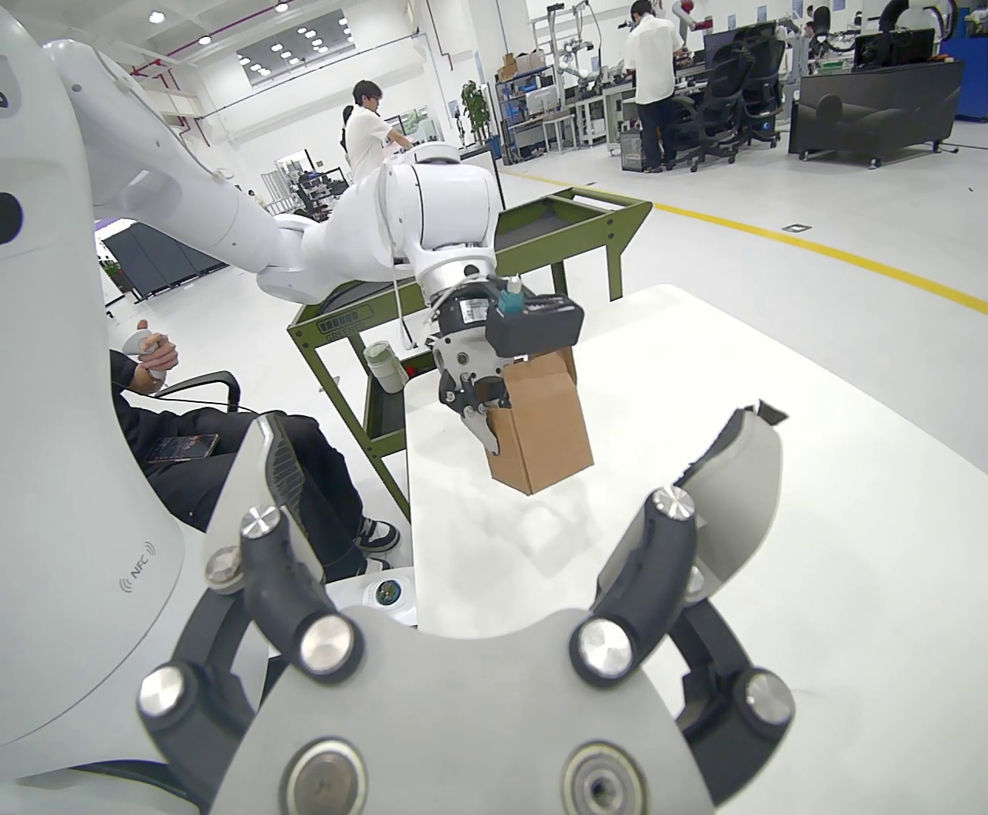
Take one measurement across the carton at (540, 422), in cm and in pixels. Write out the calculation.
Actual size ≈ 8.5 cm
Edge pixels: (493, 432), (582, 414)
Size in the image = √((582 - 493)² + (432 - 414)²) = 91 px
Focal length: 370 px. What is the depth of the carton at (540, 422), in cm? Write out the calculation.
Depth = focal length × actual size / size in the image = 370 × 8.5 / 91 = 34.6 cm
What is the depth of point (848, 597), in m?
0.286
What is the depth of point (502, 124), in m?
5.577
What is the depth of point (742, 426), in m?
0.086
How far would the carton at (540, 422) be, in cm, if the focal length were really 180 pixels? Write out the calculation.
Depth = focal length × actual size / size in the image = 180 × 8.5 / 91 = 16.8 cm
